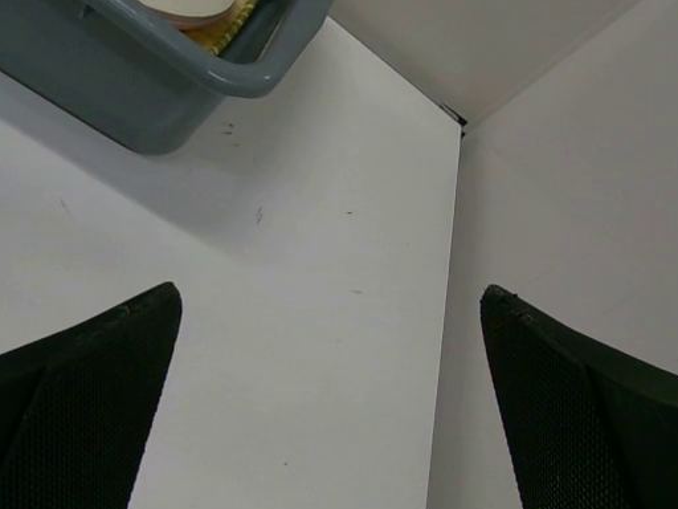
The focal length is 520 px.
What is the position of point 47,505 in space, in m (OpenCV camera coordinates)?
(-0.048, 0.041, 0.087)

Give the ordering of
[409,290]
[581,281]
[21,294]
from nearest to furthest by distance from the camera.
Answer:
[21,294]
[581,281]
[409,290]

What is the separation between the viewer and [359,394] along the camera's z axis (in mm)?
451

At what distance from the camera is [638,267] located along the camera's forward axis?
417 mm

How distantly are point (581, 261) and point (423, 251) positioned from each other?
0.172 meters

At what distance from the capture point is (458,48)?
701mm

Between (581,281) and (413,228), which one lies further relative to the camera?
(413,228)

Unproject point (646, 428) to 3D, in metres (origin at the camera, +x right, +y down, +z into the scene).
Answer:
(0.039, 0.022, 0.066)

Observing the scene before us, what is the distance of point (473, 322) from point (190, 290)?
0.979 ft

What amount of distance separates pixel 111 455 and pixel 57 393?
0.090 ft

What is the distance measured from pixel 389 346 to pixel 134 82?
1.025 feet

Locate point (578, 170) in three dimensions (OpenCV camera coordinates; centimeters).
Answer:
(25.1, -8.8, 53.4)

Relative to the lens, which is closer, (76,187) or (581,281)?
(76,187)

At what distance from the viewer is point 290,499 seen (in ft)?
1.245

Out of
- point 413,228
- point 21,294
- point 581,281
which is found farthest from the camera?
point 413,228

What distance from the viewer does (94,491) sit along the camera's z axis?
0.103 metres

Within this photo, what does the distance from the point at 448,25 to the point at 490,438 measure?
0.516 metres

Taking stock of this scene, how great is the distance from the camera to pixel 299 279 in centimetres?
46.4

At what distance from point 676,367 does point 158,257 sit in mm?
378

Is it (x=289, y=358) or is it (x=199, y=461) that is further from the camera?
(x=289, y=358)

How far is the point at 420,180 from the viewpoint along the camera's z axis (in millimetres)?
642

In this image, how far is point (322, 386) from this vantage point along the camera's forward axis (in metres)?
0.431

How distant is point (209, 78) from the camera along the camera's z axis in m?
0.308
